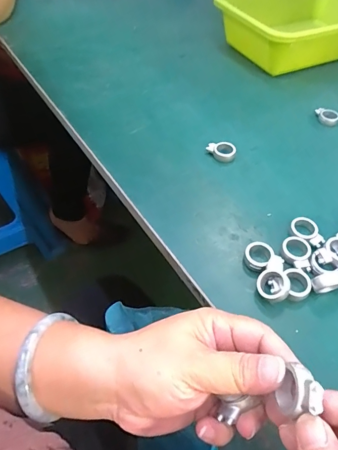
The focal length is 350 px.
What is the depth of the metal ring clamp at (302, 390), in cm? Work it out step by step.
Endpoints: (295, 362), (295, 419)
True size ≈ 3.0 cm
Size in the image = 419 − 362 = 57 px
Depth = focal length × true size ÷ size in the image = 350 × 3.0 ÷ 57 = 18.4 cm
